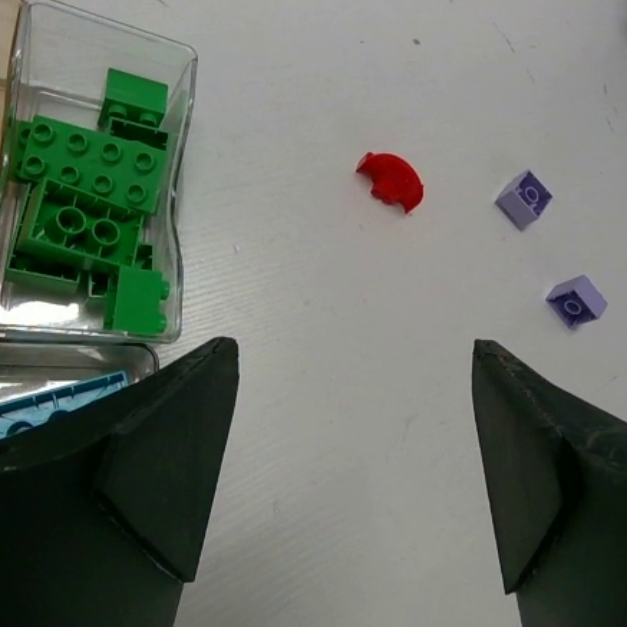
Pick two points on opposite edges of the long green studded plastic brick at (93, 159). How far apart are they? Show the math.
True size ≈ 3.0 cm
Opposite edges: (86, 190), (101, 133)
Size in pixels = √((101 - 86)² + (190 - 133)²) = 59 px
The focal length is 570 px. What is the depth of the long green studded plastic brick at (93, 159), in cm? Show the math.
Depth = focal length · true size / size in pixels = 570 · 3.0 / 59 = 29.0 cm
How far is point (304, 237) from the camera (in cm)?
36.9
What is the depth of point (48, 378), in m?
0.28
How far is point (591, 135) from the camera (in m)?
0.55
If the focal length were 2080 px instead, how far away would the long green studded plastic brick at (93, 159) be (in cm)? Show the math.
Depth = focal length · true size / size in pixels = 2080 · 3.0 / 59 = 105.8 cm
